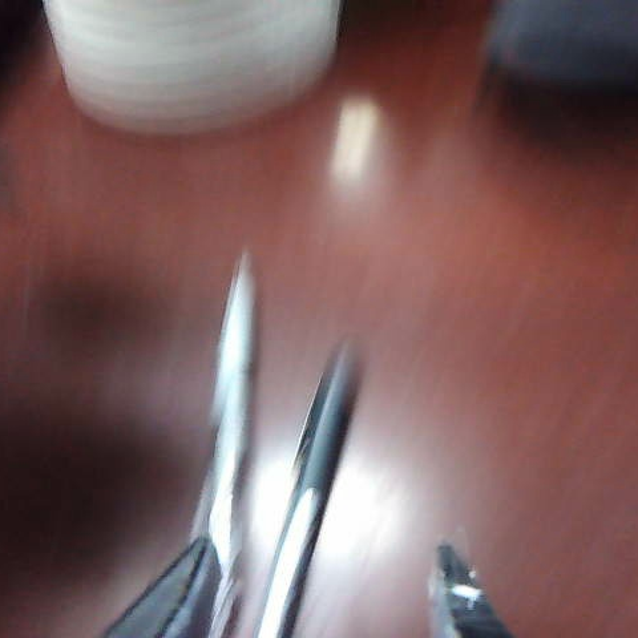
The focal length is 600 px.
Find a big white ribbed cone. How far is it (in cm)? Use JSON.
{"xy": [190, 55], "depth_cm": 31.1}
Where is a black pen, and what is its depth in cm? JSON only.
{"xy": [323, 440], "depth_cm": 22.5}
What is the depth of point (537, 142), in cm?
30.8
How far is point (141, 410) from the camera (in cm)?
24.1
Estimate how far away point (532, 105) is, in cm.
32.3
